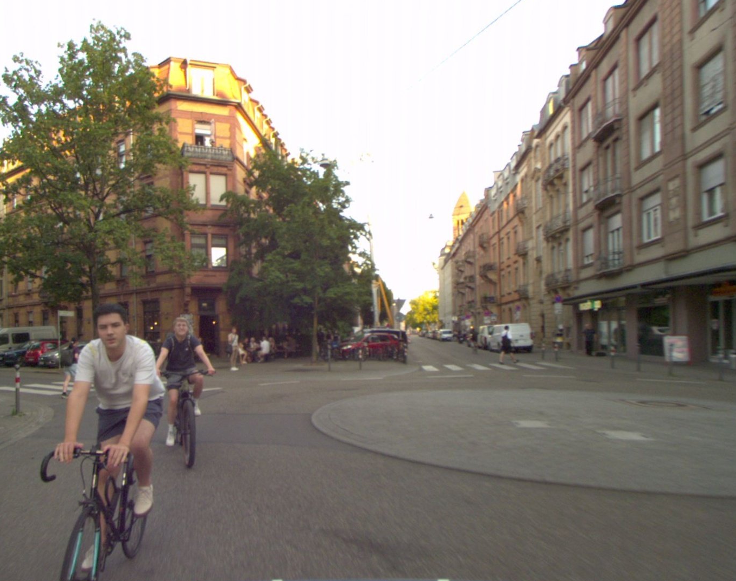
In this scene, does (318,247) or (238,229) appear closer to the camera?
(318,247)

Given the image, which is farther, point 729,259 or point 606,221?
point 606,221

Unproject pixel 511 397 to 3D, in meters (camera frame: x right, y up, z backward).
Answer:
(3.07, -2.45, -11.71)

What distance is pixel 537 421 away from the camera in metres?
8.16

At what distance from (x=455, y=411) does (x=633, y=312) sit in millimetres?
18645

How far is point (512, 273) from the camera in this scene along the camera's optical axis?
50975 mm

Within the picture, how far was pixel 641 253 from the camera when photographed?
80.4ft

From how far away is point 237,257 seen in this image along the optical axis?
29614 mm

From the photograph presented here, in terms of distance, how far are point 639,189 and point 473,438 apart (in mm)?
21333

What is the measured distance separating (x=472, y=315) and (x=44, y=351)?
165 feet

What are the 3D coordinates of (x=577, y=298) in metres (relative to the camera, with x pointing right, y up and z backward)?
(10.56, -0.58, -28.50)

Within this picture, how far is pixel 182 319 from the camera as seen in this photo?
1087 inches

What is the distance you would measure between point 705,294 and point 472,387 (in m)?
11.2

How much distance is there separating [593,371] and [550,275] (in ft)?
61.4

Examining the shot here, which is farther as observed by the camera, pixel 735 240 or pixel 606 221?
pixel 606 221

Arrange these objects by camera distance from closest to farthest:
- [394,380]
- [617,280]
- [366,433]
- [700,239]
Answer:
[366,433], [394,380], [700,239], [617,280]

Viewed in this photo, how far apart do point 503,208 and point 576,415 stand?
47301mm

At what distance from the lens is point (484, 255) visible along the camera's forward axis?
214 ft

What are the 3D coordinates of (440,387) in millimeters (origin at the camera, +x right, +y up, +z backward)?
(1889, -2800, -14484)

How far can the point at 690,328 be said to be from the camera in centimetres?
2047

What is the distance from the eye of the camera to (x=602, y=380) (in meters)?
16.4

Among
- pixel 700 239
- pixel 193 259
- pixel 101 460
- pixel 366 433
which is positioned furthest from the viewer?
pixel 193 259

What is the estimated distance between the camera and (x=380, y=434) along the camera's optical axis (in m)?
7.30
